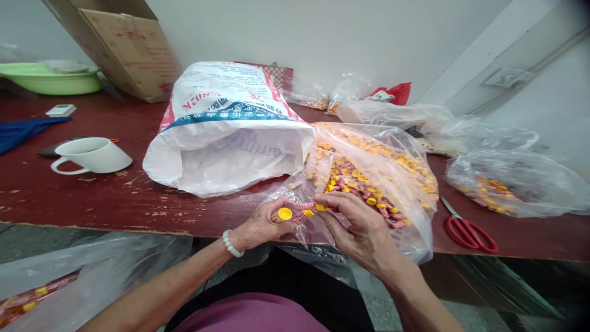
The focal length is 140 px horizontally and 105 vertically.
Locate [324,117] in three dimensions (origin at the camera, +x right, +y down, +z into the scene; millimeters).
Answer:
(251, -449, 1014)

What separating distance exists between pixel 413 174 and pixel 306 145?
0.371 m

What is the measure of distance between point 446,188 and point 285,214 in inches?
27.15

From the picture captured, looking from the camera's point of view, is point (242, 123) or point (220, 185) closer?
point (242, 123)

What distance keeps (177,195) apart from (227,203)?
133mm

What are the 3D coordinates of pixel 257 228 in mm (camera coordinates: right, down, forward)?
(-48, 129, 224)

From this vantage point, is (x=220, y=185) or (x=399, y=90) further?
(x=399, y=90)

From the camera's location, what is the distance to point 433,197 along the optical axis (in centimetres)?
40.6

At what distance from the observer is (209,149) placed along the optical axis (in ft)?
1.594

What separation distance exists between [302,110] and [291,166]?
0.770 metres

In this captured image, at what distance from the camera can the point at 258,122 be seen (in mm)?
354

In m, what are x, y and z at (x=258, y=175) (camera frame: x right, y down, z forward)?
(-0.083, 0.035, 0.399)

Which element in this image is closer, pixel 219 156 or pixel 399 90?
pixel 219 156

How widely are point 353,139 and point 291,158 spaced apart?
0.243m

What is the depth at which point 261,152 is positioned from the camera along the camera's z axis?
0.537m

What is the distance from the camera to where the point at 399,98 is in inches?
33.85

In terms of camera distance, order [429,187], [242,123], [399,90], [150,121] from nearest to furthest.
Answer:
1. [242,123]
2. [429,187]
3. [150,121]
4. [399,90]

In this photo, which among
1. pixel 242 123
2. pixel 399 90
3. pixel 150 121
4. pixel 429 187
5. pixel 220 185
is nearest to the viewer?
pixel 242 123

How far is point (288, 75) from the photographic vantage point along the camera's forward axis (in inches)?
36.71

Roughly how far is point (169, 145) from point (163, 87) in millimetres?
738

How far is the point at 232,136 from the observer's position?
56.8 centimetres

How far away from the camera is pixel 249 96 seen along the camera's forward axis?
0.483m

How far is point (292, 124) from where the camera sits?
379 mm
